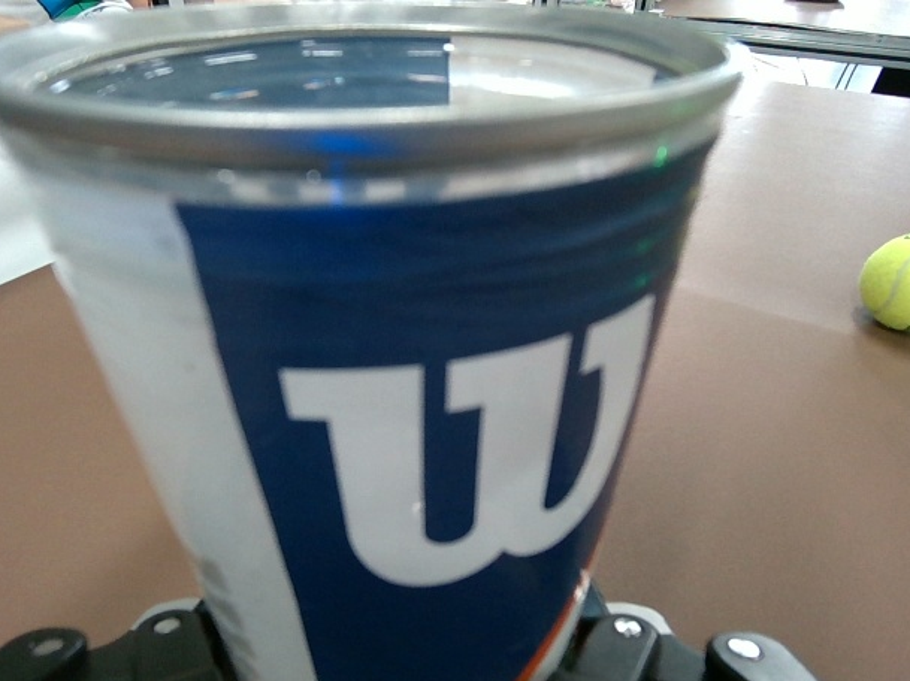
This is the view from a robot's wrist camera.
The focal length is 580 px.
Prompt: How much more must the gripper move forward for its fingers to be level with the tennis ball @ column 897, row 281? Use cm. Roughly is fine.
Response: 21 centimeters.

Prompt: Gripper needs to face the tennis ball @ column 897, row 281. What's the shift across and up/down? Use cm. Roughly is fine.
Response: Right 29 centimeters, then up 10 centimeters.

